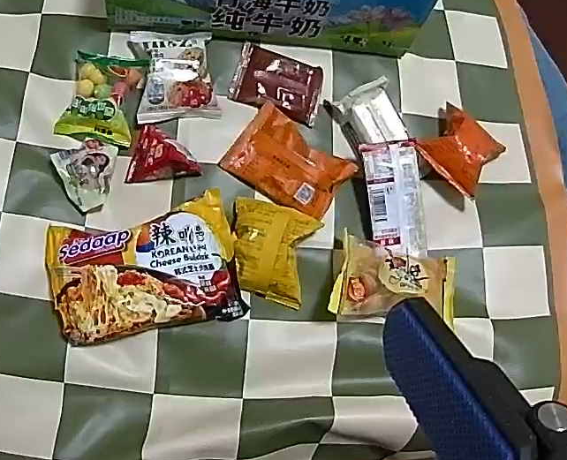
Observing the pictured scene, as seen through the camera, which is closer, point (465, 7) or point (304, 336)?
point (304, 336)

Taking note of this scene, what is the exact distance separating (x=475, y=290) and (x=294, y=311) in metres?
0.167

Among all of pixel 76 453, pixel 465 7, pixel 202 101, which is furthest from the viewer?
pixel 465 7

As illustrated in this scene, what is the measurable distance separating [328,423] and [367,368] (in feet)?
0.187

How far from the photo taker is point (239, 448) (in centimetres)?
41.1

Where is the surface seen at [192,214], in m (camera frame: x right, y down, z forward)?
(-0.075, -0.013, 0.447)

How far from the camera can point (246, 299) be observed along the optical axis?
45.0 centimetres

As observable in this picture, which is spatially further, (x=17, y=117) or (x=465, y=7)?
(x=465, y=7)

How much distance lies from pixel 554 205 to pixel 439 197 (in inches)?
5.25

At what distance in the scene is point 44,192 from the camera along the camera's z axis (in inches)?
17.12

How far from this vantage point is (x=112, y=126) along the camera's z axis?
1.497ft

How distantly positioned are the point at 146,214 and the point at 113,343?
0.113 m

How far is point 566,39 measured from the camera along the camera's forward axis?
1.742 metres

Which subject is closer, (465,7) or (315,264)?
(315,264)

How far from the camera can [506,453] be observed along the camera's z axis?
89 mm

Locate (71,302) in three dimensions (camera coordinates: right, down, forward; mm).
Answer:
(-166, 62, 411)

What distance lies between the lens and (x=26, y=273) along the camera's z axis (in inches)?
16.36

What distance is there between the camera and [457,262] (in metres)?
0.483

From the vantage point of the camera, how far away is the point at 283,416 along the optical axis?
0.423m

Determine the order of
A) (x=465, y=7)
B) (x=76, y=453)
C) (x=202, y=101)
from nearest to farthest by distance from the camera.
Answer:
(x=76, y=453) < (x=202, y=101) < (x=465, y=7)

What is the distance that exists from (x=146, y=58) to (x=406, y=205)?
27.4cm

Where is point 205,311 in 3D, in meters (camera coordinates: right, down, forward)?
(-0.060, 0.065, 0.429)

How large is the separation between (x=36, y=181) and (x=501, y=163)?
445 mm
